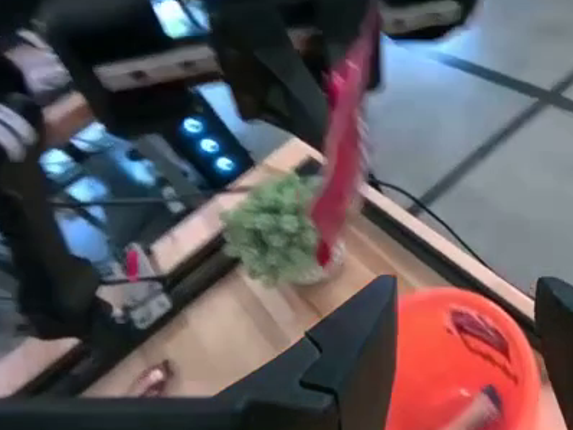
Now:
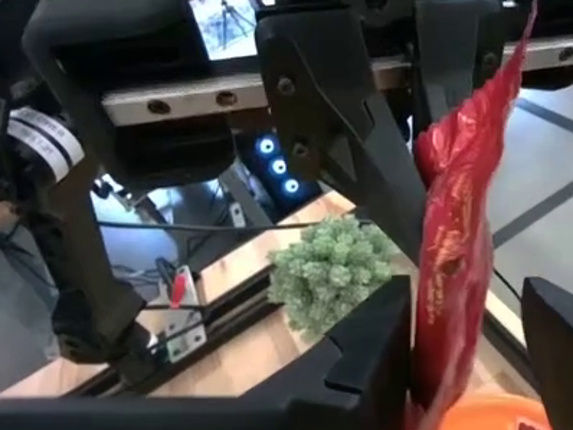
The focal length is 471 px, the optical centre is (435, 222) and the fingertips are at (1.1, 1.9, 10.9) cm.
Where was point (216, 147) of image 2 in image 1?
[180, 103]
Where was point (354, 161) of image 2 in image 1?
[286, 101]
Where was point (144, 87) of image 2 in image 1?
[126, 61]
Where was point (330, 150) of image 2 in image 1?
[267, 96]
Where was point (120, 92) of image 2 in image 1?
[110, 67]
